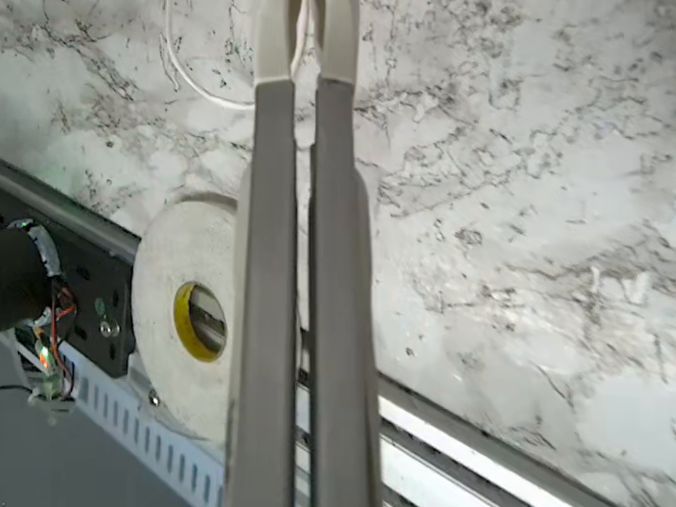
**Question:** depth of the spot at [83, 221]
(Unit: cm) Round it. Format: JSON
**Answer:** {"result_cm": 41}

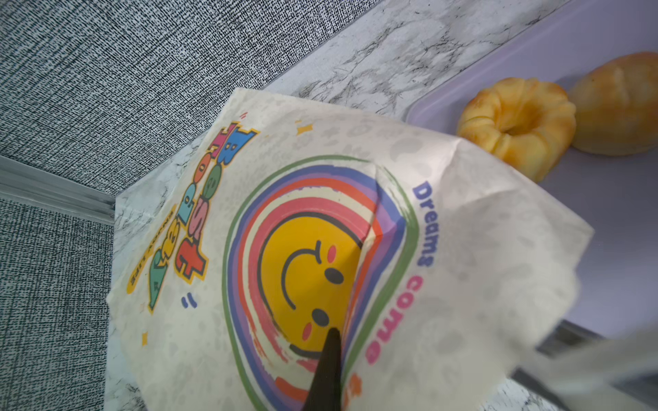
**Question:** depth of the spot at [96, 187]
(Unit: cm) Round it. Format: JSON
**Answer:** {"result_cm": 45}

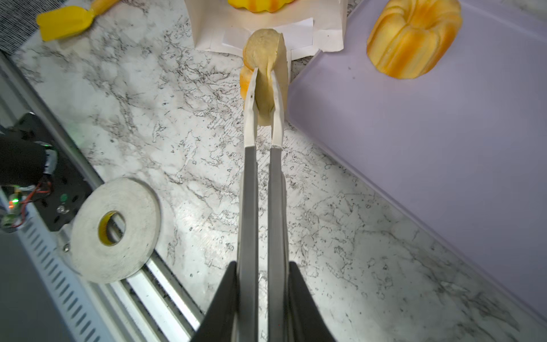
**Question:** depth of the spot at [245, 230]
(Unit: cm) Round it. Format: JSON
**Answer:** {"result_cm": 8}

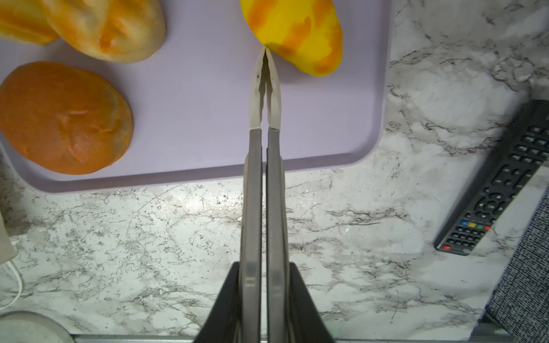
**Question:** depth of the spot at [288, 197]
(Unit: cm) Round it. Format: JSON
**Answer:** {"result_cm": 23}

